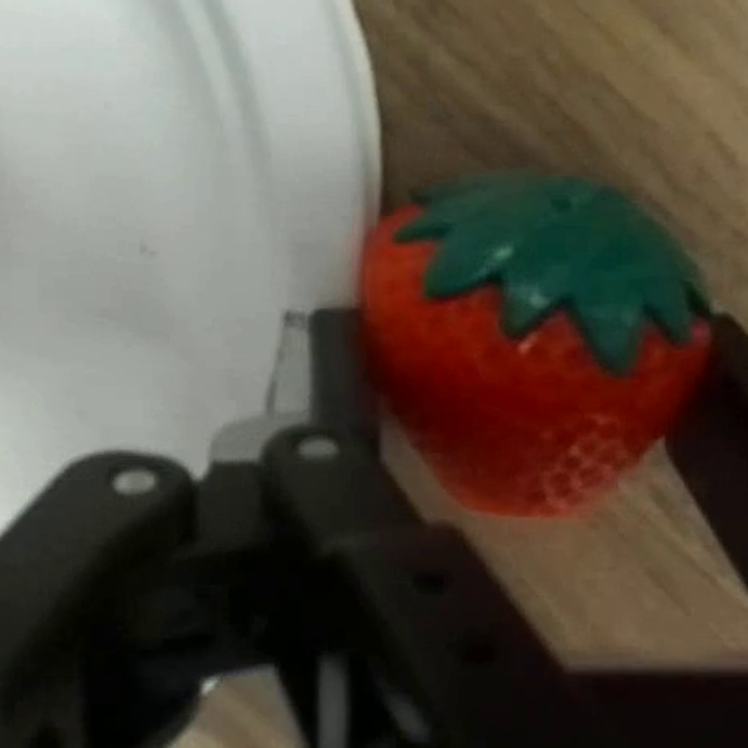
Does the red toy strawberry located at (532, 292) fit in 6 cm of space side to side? Yes.
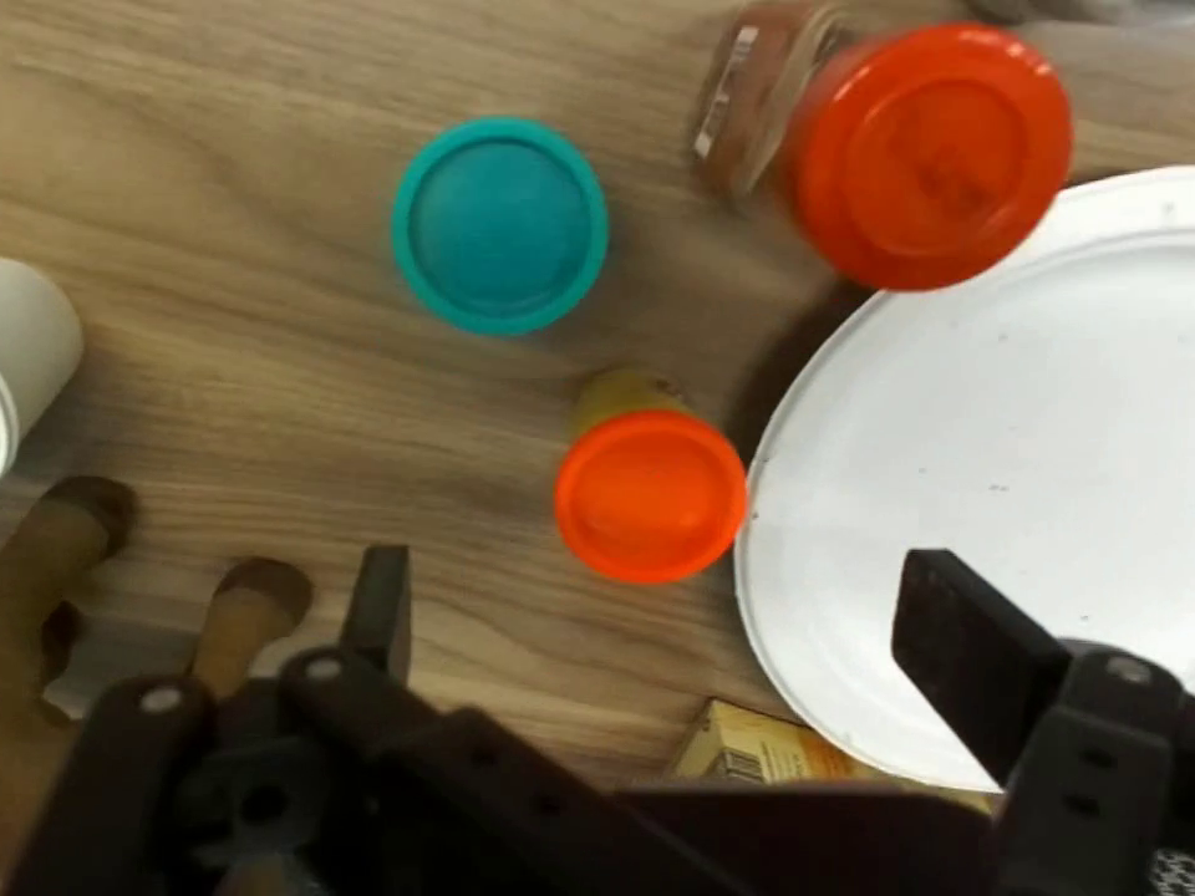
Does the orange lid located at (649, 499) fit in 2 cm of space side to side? No.
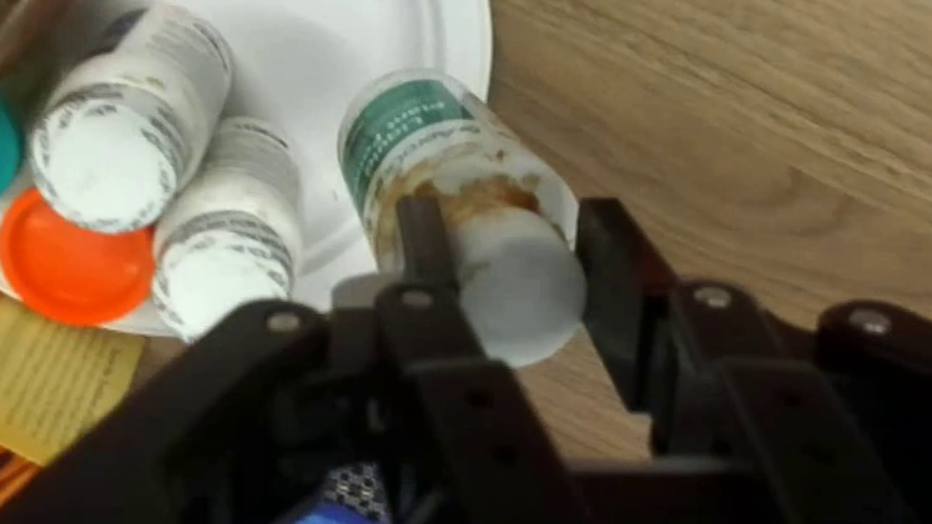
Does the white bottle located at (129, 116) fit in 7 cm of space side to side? Yes.
